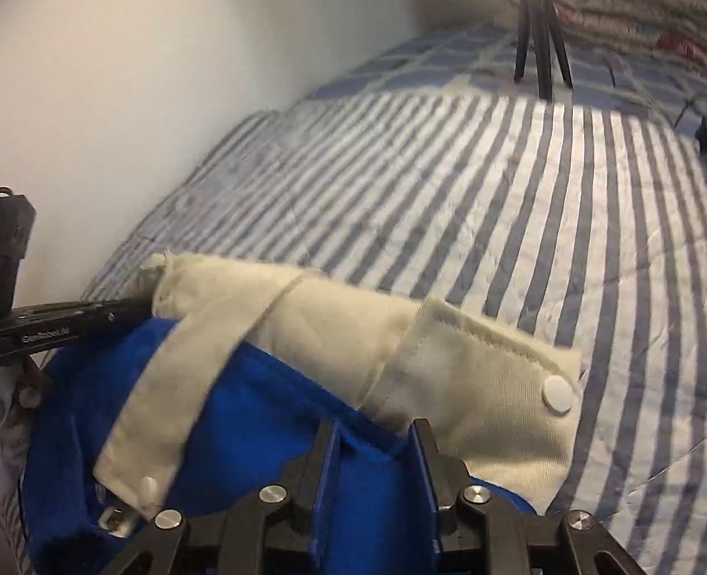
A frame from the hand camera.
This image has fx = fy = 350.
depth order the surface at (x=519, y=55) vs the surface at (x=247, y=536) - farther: The surface at (x=519, y=55)
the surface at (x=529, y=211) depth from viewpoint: 21.1 cm
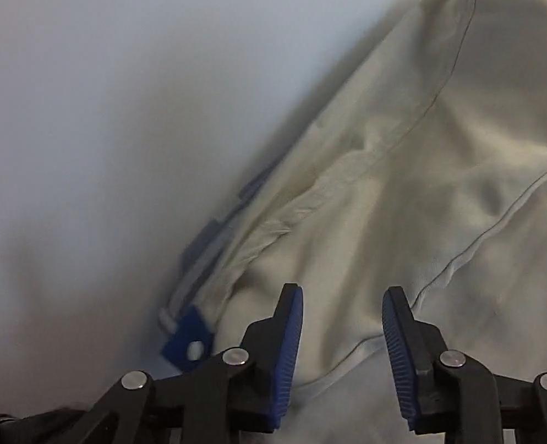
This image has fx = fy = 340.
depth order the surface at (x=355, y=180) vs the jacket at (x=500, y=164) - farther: The surface at (x=355, y=180)
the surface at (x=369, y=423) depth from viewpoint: 13.5 cm
